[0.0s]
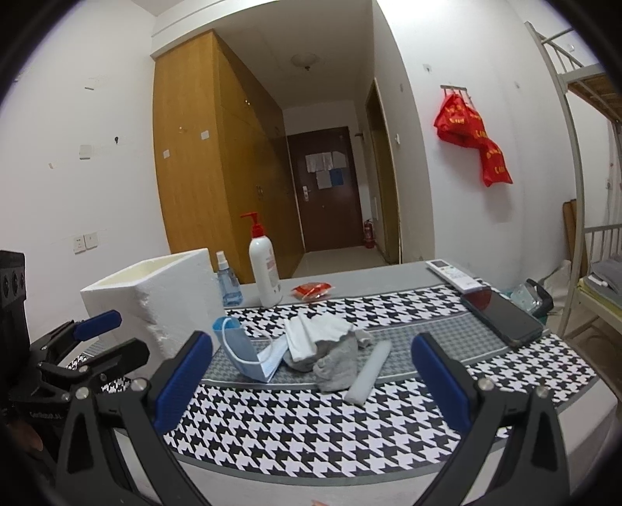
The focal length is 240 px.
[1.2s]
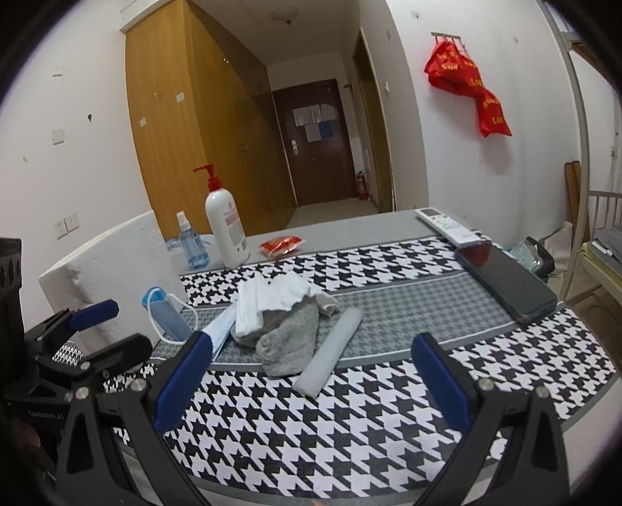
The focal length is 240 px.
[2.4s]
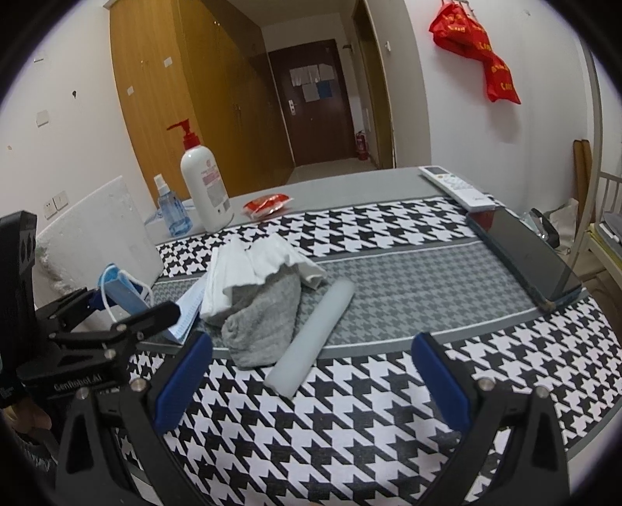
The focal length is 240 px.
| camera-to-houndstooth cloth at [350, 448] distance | 104 millimetres |
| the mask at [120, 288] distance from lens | 140 millimetres |
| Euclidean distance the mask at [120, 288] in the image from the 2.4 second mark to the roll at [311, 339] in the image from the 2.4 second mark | 154 millimetres |
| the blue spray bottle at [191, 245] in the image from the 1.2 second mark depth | 451 millimetres |
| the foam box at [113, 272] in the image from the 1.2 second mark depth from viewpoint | 209 millimetres |
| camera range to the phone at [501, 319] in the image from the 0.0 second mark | 264 millimetres |
